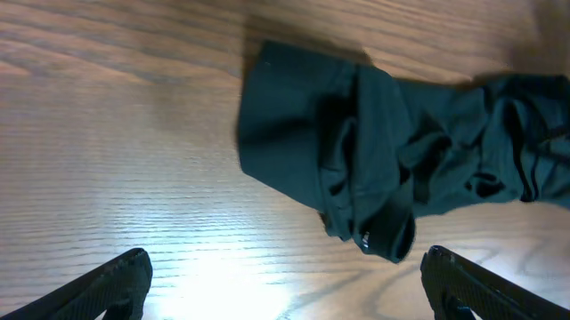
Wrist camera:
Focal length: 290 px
> Is the shirt at pixel (374, 151) less than 0.4 m out from the lens?
1. No
2. Yes
2
> The point at (313, 104): more than 0.5 m from the lens or not?
1. No
2. Yes
1
> The point at (126, 279) closer than 0.1 m to the lens?
1. Yes
2. No
1
